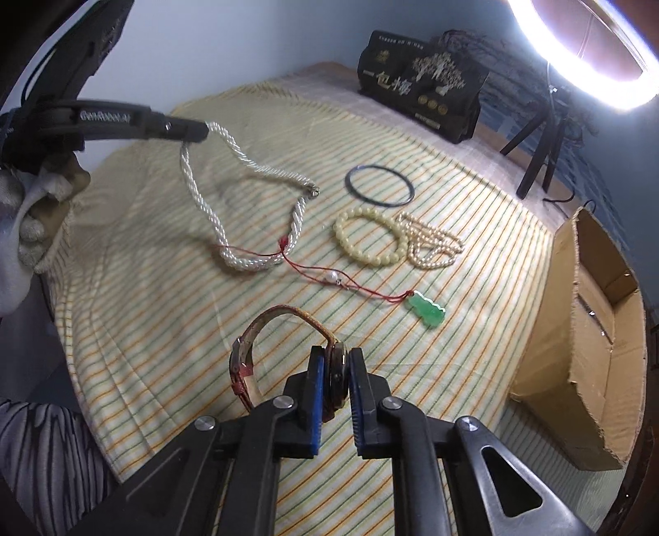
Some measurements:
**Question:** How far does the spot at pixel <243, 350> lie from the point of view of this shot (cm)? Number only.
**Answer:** 12.5

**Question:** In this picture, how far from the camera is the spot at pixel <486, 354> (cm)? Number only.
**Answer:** 16.1

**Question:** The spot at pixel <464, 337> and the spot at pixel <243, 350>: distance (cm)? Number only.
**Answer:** 15.1

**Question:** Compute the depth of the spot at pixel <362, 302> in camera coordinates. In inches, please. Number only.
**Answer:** 7.0

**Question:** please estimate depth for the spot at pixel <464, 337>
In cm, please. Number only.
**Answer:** 16.8

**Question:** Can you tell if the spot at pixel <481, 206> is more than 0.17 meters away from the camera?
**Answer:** Yes

